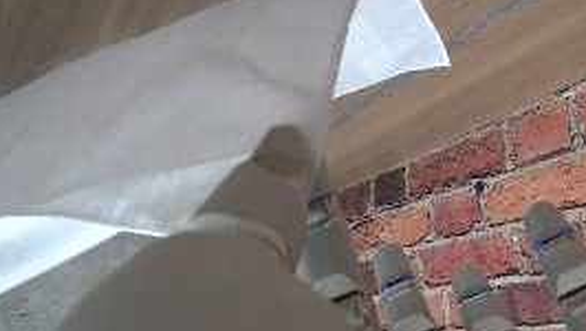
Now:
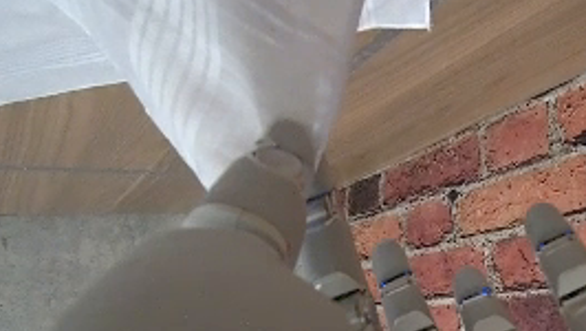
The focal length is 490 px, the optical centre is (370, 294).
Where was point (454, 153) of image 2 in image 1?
[479, 146]
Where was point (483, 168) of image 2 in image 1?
[508, 161]
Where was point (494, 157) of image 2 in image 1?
[518, 151]
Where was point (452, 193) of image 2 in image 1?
[479, 184]
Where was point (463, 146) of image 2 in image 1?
[488, 140]
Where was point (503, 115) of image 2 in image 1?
[525, 111]
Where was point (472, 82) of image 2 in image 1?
[499, 87]
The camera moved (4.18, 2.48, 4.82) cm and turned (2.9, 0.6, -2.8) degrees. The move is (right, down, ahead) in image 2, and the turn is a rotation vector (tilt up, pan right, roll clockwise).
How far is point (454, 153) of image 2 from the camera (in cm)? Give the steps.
Same point in image 1: (479, 146)
Lens distortion: small, but non-square pixels can throw off triangulation
Depth by eye: about 66.6 cm
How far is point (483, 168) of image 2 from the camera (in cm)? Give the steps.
Same point in image 1: (508, 161)
Lens distortion: small, but non-square pixels can throw off triangulation
Depth by eye: about 63.4 cm
